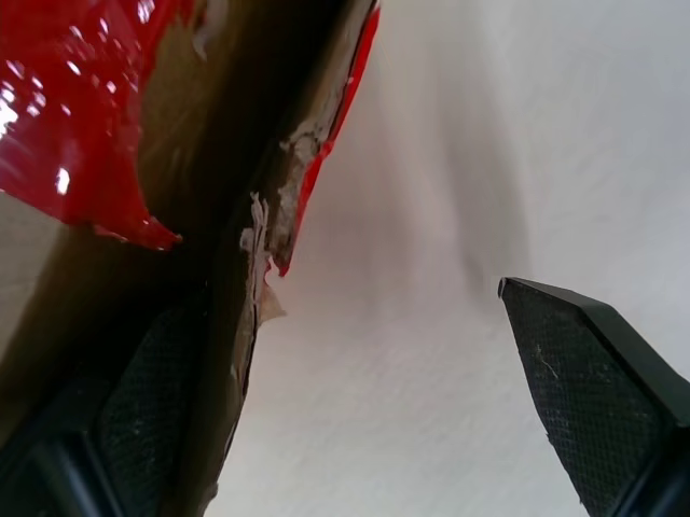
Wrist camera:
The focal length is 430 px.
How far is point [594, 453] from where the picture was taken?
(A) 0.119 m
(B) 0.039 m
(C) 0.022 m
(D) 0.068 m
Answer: D
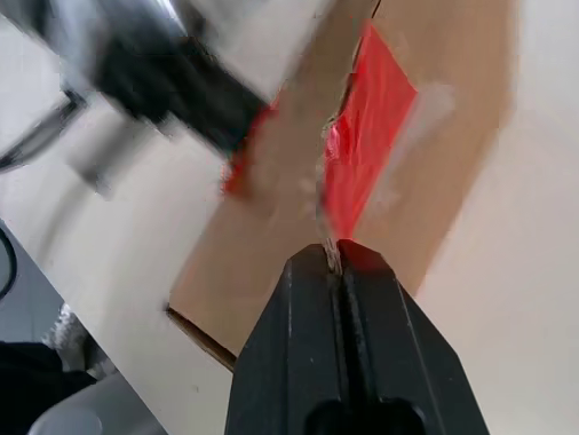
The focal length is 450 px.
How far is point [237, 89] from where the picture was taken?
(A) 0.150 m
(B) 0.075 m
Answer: A
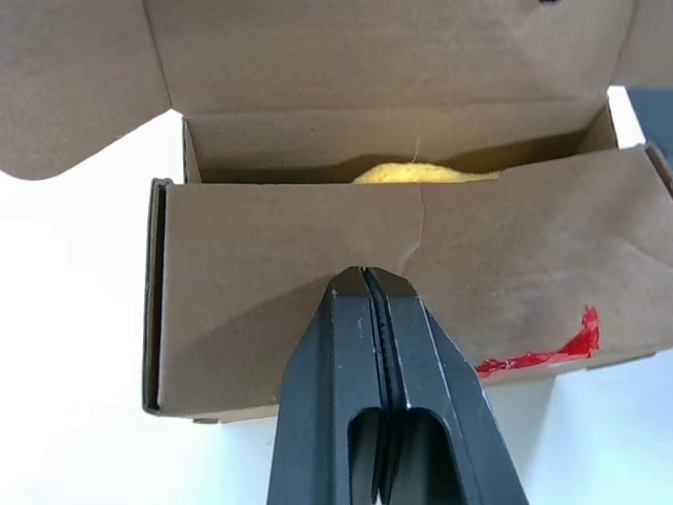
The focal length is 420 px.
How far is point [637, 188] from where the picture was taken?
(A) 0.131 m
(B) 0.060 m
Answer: A
